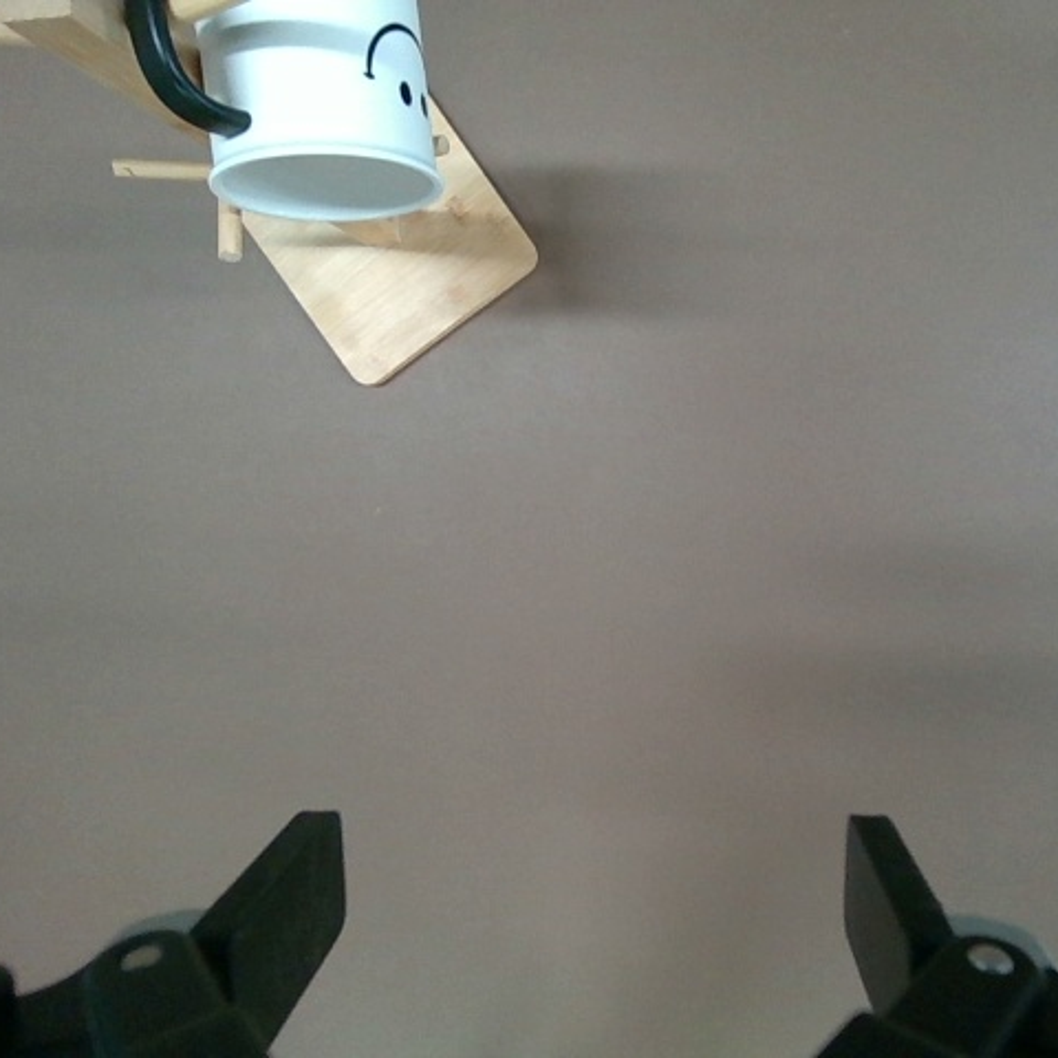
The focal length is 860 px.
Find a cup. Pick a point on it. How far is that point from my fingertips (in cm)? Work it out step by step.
Where the fingertips would meet: pixel (594, 861), depth ~ 16.4 cm
Cup: pixel (311, 104), depth ~ 32.2 cm
Ahead = object depth - fingertip depth = 32.2 - 16.4 = 15.8 cm
Right of the fingertips ~ -11.8 cm
Down from the fingertips ~ -22.7 cm
Distance = sqrt(ahead**2 + right**2 + down**2) = sqrt(15.8**2 + (-11.8)**2 + (-22.7)**2) = 30.1 cm
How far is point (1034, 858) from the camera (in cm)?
63.8
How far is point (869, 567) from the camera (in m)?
0.620
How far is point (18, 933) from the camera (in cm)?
68.6
